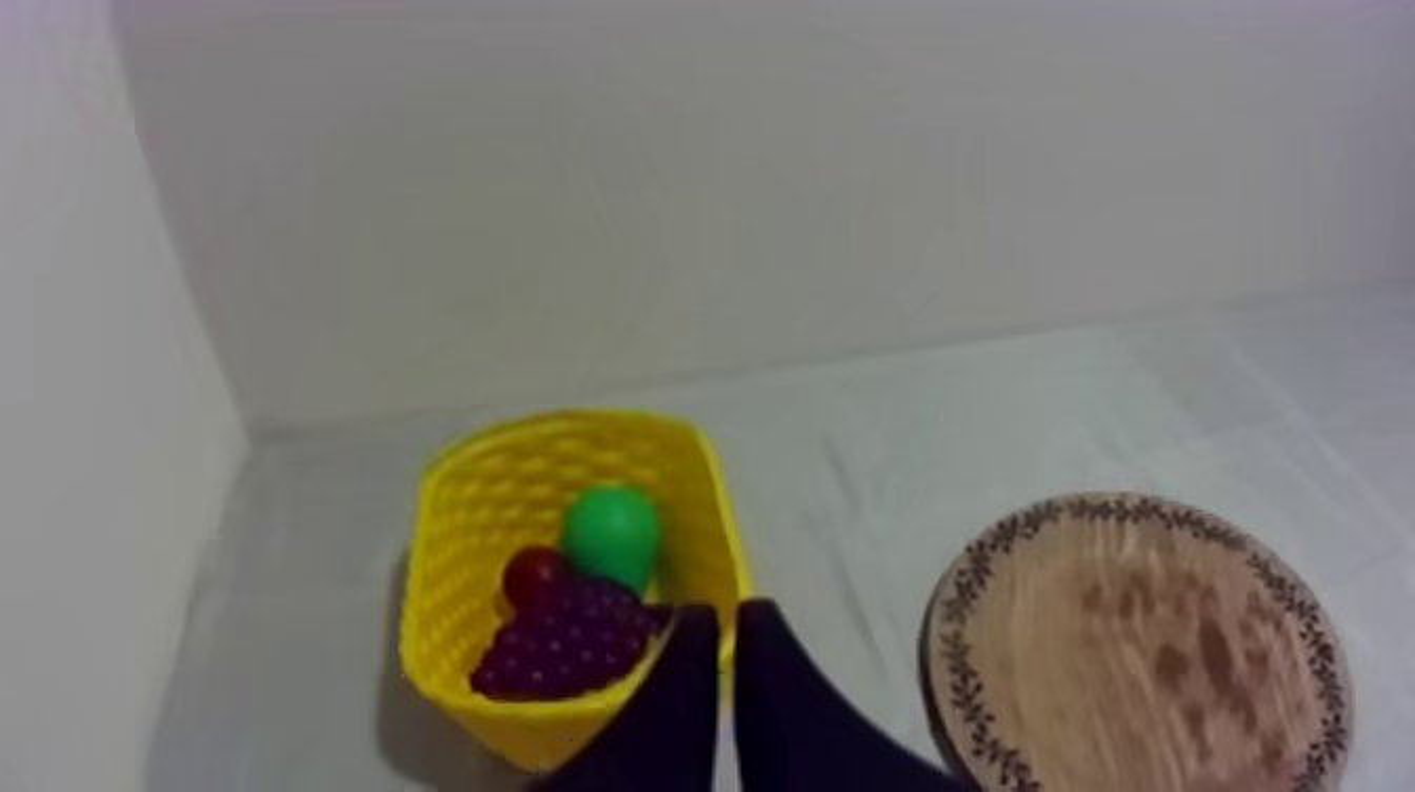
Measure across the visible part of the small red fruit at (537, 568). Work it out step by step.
Real size ≈ 4.5 cm
Edges: (508, 598), (556, 550)
Size in pixels = sqrt((556 - 508)^2 + (598 - 550)^2) = 68 px
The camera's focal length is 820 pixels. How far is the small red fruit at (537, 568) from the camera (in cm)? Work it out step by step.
Distance from the camera = focal length * real size / size in pixels = 820 * 4.5 / 68 = 54.3 cm
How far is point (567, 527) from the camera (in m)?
0.516
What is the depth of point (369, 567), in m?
0.568
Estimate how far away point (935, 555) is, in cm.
55.0
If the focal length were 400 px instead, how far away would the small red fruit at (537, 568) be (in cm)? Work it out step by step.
Distance from the camera = focal length * real size / size in pixels = 400 * 4.5 / 68 = 26.5 cm
